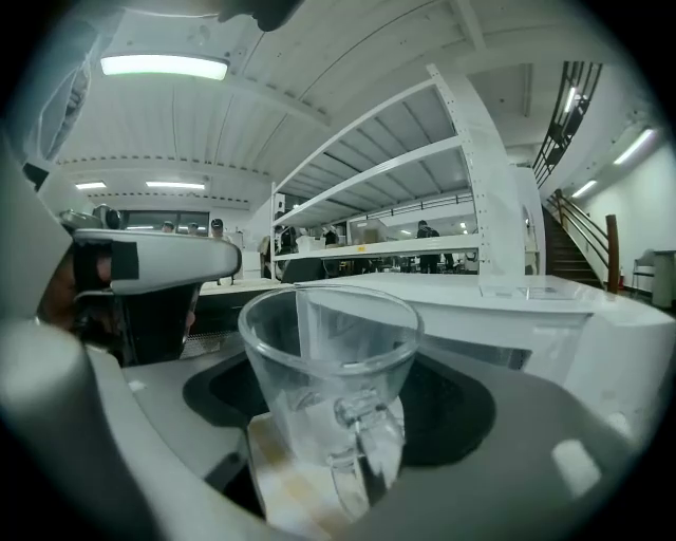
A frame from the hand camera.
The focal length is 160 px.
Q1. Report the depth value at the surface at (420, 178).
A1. I'd estimate 32.5 inches.

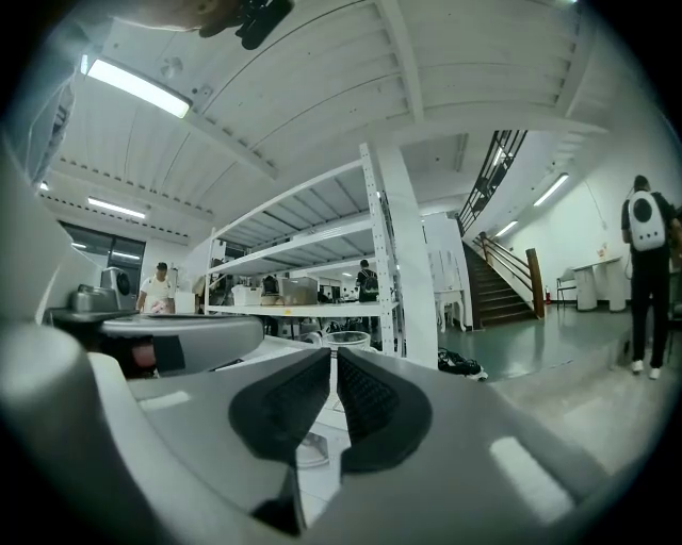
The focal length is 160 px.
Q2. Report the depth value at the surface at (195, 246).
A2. I'd estimate 144.4 inches.

